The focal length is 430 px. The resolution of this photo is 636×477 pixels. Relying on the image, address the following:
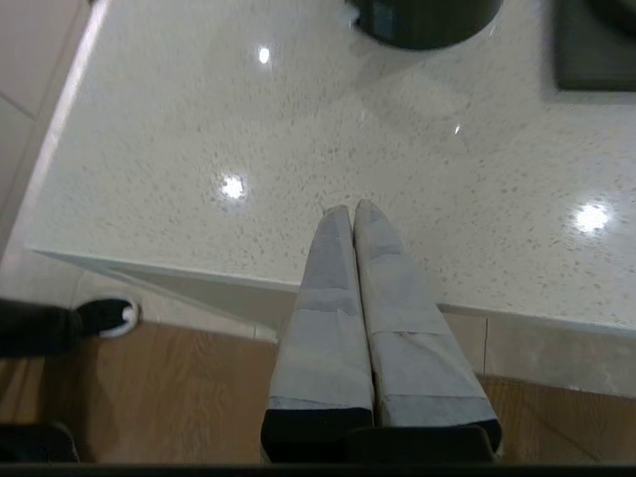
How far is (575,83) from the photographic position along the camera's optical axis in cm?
33.3

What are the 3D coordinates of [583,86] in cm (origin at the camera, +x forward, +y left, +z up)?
(33.4, -20.5, 11.7)

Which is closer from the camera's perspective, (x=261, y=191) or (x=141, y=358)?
(x=261, y=191)

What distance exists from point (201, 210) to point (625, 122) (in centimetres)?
33.6

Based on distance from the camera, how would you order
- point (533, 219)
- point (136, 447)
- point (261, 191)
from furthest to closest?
point (136, 447)
point (261, 191)
point (533, 219)

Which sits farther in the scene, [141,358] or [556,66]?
[141,358]

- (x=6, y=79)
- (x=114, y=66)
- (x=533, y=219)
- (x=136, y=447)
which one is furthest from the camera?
(x=6, y=79)

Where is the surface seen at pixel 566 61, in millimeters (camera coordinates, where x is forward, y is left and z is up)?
(335, -192, 137)

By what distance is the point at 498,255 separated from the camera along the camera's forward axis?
1.019 ft

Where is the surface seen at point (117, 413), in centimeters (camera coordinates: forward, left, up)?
(114.5, 54.1, -47.4)

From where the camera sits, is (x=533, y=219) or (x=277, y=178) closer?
(x=533, y=219)

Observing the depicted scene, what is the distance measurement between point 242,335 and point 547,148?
953mm

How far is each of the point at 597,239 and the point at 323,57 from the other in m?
0.262

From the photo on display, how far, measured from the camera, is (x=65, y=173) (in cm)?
39.1

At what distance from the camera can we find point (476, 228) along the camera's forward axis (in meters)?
0.319

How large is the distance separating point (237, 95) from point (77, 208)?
0.174 metres

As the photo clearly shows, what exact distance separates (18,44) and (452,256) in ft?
5.573

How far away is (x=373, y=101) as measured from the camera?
1.188ft

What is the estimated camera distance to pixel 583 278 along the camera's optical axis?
297mm

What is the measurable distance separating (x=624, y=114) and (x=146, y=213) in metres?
0.386

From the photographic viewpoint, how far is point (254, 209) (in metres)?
0.350

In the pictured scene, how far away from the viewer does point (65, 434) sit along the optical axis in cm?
108.9

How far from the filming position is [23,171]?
1469 mm
